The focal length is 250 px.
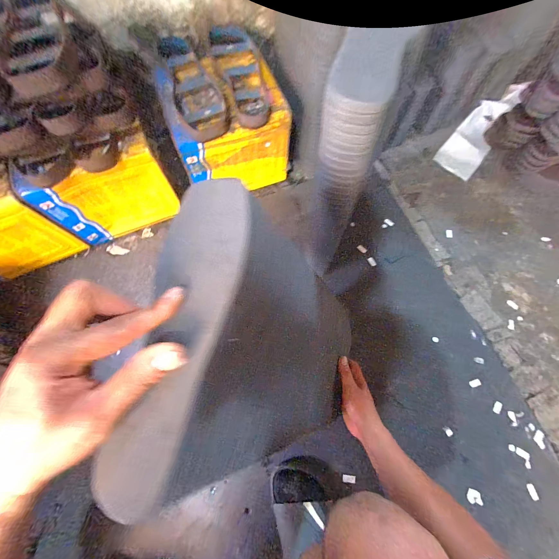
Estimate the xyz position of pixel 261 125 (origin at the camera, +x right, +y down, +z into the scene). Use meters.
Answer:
(-0.040, -0.337, 0.556)

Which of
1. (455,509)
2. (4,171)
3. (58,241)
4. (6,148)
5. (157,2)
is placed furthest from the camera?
(58,241)

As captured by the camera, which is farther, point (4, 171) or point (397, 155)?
point (397, 155)

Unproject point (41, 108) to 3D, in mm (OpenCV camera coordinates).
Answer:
(-382, -274, 408)

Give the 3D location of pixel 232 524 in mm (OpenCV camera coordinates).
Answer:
(-90, 472, 489)

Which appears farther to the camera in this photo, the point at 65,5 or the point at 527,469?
the point at 527,469

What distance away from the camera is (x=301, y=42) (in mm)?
589

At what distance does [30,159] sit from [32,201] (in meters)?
0.082

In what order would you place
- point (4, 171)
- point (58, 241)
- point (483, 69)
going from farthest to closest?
point (483, 69) > point (58, 241) > point (4, 171)

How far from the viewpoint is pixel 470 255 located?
69.4 centimetres

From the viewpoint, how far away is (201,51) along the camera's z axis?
0.566m

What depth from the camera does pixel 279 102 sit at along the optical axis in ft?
1.831

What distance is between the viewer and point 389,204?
74.4 cm

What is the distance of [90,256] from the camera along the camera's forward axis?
0.696 meters

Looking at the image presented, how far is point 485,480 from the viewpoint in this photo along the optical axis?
49.9 centimetres

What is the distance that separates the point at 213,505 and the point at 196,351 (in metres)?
0.515

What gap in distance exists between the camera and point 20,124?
0.409 m

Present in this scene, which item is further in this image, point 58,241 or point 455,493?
point 58,241

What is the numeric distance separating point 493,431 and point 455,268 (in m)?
0.379

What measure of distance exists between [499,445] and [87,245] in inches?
41.80

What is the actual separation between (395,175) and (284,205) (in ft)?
1.190

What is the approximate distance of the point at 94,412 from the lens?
0.504 feet
